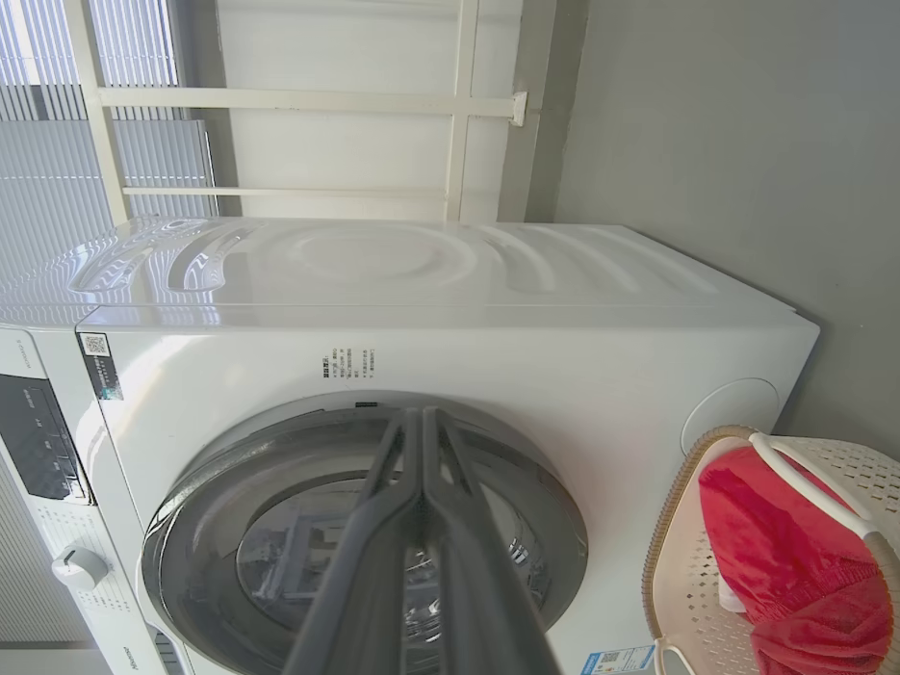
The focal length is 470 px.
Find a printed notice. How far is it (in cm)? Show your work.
Location: (349, 364)
Edge pixels: (321, 363), (375, 363)
Size in the image = 375 - 321 = 54 px
Actual size: about 4.8 cm
Depth = focal length * actual size / size in the image = 470 * 4.8 / 54 = 41.8 cm
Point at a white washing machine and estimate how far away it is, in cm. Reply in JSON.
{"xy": [195, 367], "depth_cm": 40.8}
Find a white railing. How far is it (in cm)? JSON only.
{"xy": [456, 104], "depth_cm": 105.5}
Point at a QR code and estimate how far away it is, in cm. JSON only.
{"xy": [92, 340], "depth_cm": 38.5}
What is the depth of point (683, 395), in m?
0.45
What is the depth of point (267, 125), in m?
1.08
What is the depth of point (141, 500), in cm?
45.4
